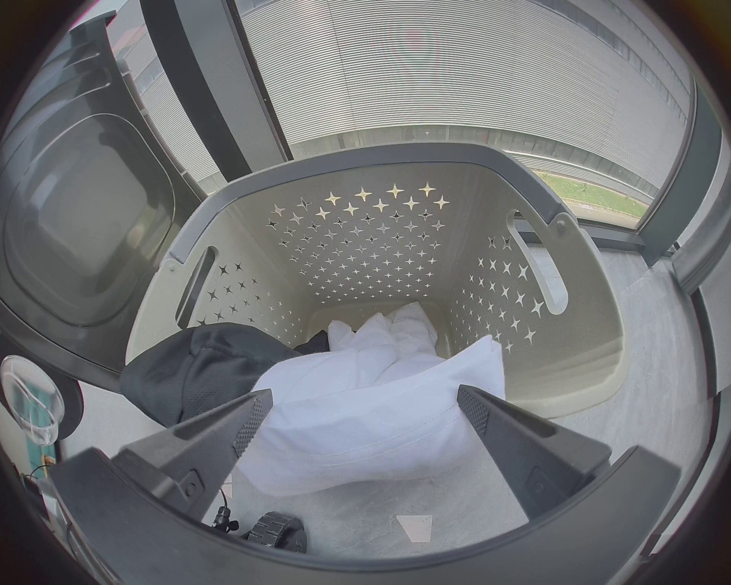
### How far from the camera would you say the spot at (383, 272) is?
about 0.372m

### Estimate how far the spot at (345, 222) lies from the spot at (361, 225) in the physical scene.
about 0.024m

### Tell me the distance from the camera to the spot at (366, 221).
about 0.279m

